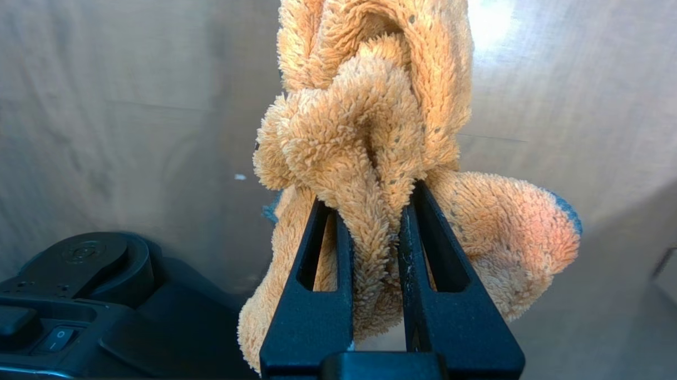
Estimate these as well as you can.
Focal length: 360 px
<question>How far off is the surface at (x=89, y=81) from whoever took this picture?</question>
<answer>42.6 cm, roughly.</answer>
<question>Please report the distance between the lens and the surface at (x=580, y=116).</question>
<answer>41.6 cm.</answer>
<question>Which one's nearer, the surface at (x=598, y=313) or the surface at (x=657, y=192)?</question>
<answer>The surface at (x=657, y=192) is the nearer one.</answer>
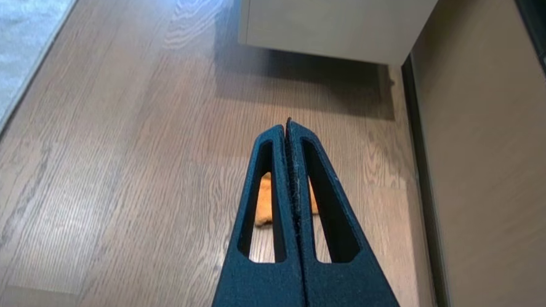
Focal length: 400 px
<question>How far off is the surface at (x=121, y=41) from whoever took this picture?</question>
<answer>100.0 cm, roughly.</answer>
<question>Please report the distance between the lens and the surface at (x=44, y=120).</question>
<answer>84.3 cm.</answer>
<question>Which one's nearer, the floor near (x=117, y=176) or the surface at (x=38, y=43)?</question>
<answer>The floor near (x=117, y=176) is the nearer one.</answer>
